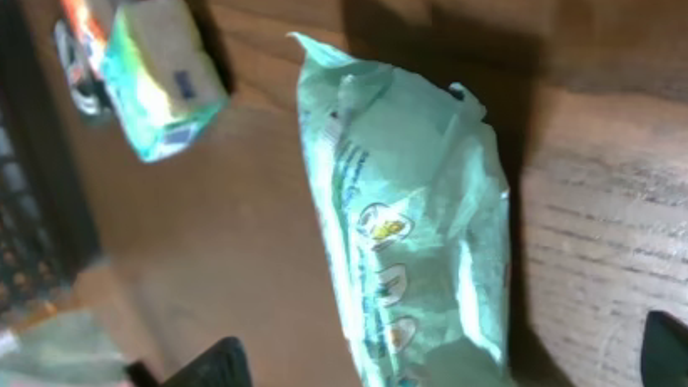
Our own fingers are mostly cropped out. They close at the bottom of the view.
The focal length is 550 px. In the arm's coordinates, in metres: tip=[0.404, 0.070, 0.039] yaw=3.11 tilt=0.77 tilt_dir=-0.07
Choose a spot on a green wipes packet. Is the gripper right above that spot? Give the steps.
Green wipes packet: at (407, 183)
Where the gripper would land: (577, 258)
Error right in the image ≈ -0.025 m
Error up in the image ≈ 0.022 m
Image right, in the arm's axes = (cos(yaw), sin(yaw)) = (cos(3.11), sin(3.11)) = (-1.000, 0.032)
Image up, in the arm's axes = (-sin(yaw), cos(yaw)) = (-0.032, -1.000)
Move = error right × image right + error up × image up = -0.025 × (-1.000, 0.032) + 0.022 × (-0.032, -1.000) = (0.024, -0.023) m
New position = tip + move = (0.404, 0.070) + (0.024, -0.023) = (0.428, 0.047) m
Distance to move = √(0.024² + (-0.023)²) = 0.033 m
Lined up (within 0.02 m)? 0.033 ≥ 0.02, so no
